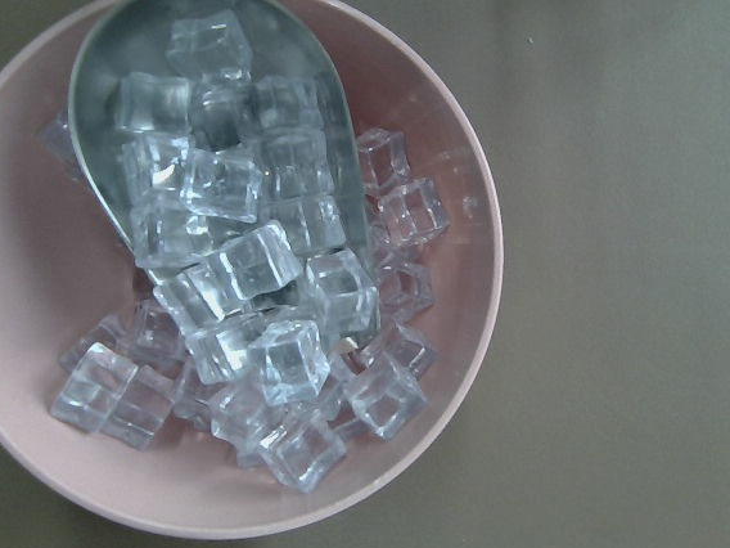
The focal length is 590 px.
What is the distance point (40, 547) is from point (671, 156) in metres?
0.39

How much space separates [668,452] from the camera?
317 millimetres

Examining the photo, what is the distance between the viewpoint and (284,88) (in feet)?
0.75

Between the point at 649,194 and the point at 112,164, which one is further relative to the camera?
the point at 649,194

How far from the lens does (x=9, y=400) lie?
219mm

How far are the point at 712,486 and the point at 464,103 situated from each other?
249 mm

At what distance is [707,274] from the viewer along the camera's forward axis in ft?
1.06

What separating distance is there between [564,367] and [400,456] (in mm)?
139

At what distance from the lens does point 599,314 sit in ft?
1.04

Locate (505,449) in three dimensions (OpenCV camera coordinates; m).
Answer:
(0.075, 0.093, 0.312)

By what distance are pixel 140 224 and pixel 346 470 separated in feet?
0.40

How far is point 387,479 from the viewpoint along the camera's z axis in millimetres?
212

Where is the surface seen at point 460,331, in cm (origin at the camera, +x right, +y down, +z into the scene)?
(3.9, 2.3, 23.9)

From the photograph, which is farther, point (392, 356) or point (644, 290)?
point (644, 290)

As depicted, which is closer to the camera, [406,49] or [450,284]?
[406,49]

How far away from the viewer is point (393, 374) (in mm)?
235

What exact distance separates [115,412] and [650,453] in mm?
269

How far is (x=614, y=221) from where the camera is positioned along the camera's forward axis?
1.052ft

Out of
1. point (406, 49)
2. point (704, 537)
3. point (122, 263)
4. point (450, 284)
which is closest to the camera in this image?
point (406, 49)

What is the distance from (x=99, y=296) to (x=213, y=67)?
12.3 cm

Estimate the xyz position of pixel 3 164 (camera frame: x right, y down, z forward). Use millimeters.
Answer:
(-138, -42, 229)

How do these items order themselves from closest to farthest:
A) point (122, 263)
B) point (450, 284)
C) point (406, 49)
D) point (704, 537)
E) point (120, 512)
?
point (120, 512) < point (406, 49) < point (450, 284) < point (122, 263) < point (704, 537)

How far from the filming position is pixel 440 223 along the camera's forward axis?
0.851ft
